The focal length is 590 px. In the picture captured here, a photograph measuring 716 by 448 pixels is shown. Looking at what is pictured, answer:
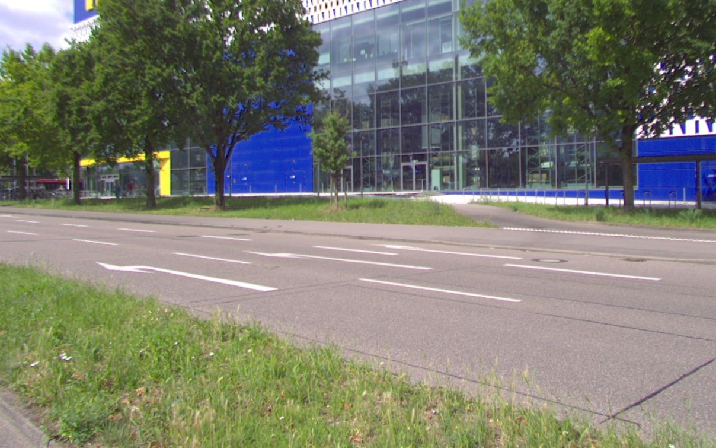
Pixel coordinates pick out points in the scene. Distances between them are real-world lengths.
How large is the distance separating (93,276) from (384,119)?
5328 cm

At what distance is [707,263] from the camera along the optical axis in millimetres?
11959

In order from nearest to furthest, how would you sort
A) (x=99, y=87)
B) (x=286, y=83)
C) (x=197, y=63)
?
1. (x=197, y=63)
2. (x=286, y=83)
3. (x=99, y=87)

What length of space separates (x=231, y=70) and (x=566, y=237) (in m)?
25.9

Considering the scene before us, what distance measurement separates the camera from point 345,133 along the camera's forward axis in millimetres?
29701

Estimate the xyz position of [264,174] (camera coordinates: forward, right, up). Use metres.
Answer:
(59.02, -9.11, 4.75)

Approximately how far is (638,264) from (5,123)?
4732 cm

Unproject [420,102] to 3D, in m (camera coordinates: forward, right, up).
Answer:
(60.16, 6.51, 12.13)

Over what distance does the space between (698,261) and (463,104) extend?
151 ft

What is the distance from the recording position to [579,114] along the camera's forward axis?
2855 cm

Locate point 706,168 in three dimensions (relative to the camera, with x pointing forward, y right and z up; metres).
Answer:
(32.11, 19.93, 3.03)

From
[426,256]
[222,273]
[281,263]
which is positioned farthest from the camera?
[426,256]

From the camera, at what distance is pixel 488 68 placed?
78.3ft

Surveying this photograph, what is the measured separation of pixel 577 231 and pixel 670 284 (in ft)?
31.7

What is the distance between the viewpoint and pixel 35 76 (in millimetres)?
49256

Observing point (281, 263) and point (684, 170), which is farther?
point (684, 170)

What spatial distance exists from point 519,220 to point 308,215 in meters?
10.0

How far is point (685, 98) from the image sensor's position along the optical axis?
21692 mm

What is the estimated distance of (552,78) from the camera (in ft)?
81.8

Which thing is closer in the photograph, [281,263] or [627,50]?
[281,263]

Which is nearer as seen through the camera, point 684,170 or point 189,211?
point 684,170

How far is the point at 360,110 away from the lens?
224 feet

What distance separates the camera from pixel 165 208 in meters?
43.2
